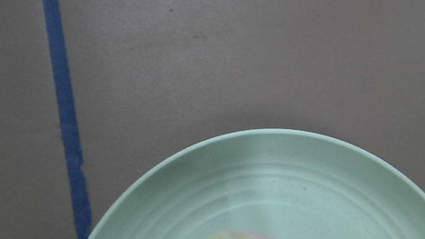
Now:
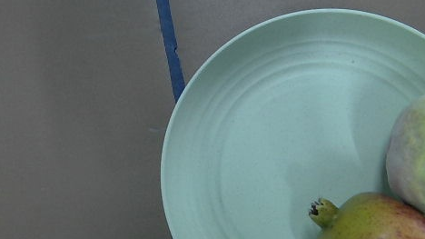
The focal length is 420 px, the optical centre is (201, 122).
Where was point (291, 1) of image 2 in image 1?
[230, 107]
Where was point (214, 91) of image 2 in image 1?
[132, 230]
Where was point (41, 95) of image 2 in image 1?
out of view
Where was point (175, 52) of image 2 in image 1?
[80, 168]
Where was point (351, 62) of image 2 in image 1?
[304, 190]
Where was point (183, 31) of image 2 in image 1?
[92, 139]
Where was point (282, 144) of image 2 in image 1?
out of view
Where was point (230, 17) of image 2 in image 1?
[154, 124]
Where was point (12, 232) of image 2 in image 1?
out of view
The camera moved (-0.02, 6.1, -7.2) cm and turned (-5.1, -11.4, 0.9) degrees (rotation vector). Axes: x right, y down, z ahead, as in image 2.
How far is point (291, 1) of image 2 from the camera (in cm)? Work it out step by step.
In image 1: (230, 107)
Lens distortion: small
Corrected for the turn = (230, 107) rotated by (5.1, 11.4, -0.9) degrees = (316, 67)
Parallax in y = 67 - 1 = 66 px
Pixels from centre = 67 - 122 = -55 px
Depth = (focal length * move down - pixels from centre * move ahead) / parallax = (420 * 6.1 - (-55) * (-7.2)) / 66 = (2562 - 396) / 66 = 2166 / 66 = 32.8 cm
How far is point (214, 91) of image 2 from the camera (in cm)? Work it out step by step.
In image 1: (132, 230)
Lens distortion: small
Corrected for the turn = (132, 230) rotated by (5.1, 11.4, -0.9) degrees = (218, 190)
Parallax in y = 190 - 91 = 99 px
Pixels from centre = 190 - 122 = 68 px
Depth = (focal length * move down - pixels from centre * move ahead) / parallax = (420 * 6.1 - 68 * (-7.2)) / 99 = (2562 - (-489.6)) / 99 = 3051.6 / 99 = 30.8 cm
